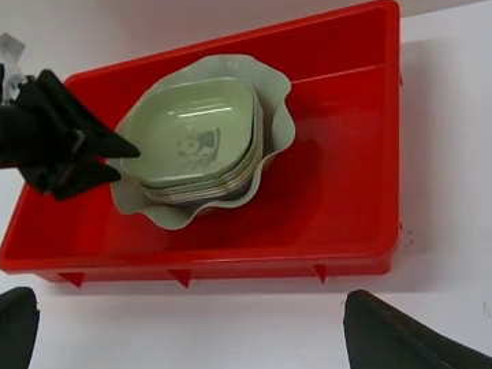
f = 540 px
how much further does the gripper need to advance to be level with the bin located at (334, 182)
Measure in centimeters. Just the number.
31.4
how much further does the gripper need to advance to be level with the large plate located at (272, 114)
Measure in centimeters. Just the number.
37.4
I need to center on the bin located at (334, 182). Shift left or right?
right
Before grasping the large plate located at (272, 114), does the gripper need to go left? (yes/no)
no
